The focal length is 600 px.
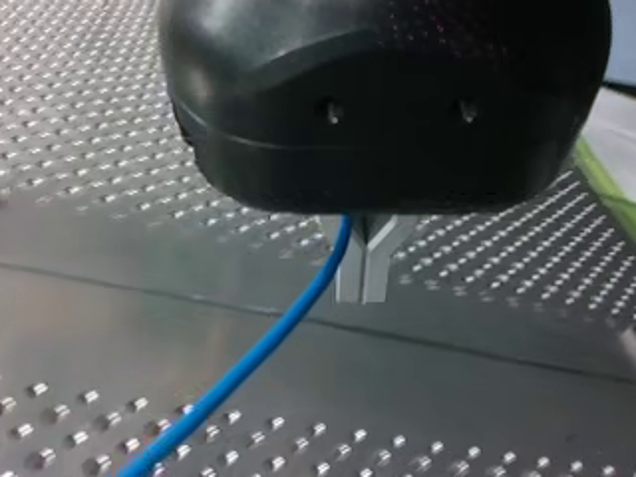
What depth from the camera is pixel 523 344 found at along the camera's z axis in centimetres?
37.3

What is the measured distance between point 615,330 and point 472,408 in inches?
6.52

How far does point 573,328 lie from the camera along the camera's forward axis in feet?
1.331

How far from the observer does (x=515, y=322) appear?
388 millimetres

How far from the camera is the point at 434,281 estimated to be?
1.302ft

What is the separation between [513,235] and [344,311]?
8.02 inches

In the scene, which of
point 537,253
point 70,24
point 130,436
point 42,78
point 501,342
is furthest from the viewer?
point 70,24

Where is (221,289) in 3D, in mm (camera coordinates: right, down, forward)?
(-52, 27, 325)

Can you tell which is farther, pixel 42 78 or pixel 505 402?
pixel 42 78

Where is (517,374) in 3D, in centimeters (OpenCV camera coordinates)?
(11.6, 7.9, 34.9)

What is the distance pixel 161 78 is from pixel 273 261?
0.227m

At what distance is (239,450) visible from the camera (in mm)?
250

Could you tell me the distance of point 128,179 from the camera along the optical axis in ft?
1.229

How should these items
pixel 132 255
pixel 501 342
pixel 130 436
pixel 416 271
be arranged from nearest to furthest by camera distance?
pixel 130 436, pixel 132 255, pixel 501 342, pixel 416 271

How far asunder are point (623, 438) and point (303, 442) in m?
0.192

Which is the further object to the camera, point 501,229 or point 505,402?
point 501,229

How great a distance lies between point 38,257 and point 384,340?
185 millimetres

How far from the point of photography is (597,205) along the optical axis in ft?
1.927

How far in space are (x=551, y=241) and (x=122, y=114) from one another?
0.349 metres

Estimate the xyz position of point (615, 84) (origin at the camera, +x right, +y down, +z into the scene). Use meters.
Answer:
(0.507, -0.263, 1.045)

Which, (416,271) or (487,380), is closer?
(487,380)

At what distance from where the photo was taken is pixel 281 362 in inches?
11.66

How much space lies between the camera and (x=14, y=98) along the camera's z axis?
40.4 cm
